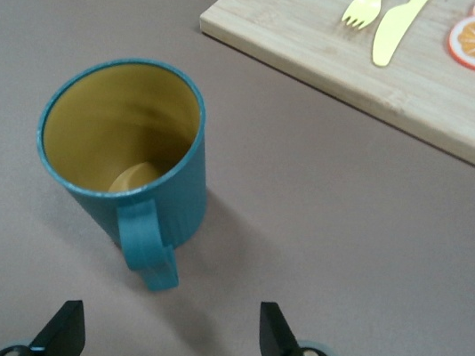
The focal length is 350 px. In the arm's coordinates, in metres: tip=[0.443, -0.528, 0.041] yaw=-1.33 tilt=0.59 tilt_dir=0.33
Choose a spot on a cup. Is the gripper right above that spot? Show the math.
Cup: at (120, 135)
Where the gripper would land: (182, 337)
Gap right in the image ≈ -0.035 m
Gap up in the image ≈ 0.120 m
Image right, in the arm's axes = (cos(yaw), sin(yaw)) = (cos(-1.33), sin(-1.33)) = (0.238, -0.971)
Image up, in the arm's axes = (-sin(yaw), cos(yaw)) = (0.971, 0.238)
Move = gap right × image right + gap up × image up = -0.035 × (0.238, -0.971) + 0.120 × (0.971, 0.238) = (0.108, 0.063) m
Target = tip + move = (0.443, -0.528) + (0.108, 0.063) = (0.551, -0.465) m
Distance to move = √(0.108² + 0.063²) = 0.125 m
Lined up (within 0.02 m)? 0.125 ≥ 0.02, so no
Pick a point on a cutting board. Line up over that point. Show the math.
Cutting board: at (282, 21)
Where the gripper would land: (182, 337)
Gap right in the image ≈ 0.094 m
Gap up in the image ≈ 0.260 m
Image right, in the arm's axes = (cos(yaw), sin(yaw)) = (cos(-1.33), sin(-1.33)) = (0.238, -0.971)
Image up, in the arm's axes = (-sin(yaw), cos(yaw)) = (0.971, 0.238)
Move = gap right × image right + gap up × image up = 0.094 × (0.238, -0.971) + 0.260 × (0.971, 0.238) = (0.275, -0.029) m
Target = tip + move = (0.443, -0.528) + (0.275, -0.029) = (0.718, -0.557) m
Distance to move = √(0.275² + (-0.029)²) = 0.277 m
Already lined up (within 0.02 m)? 0.277 ≥ 0.02, so no
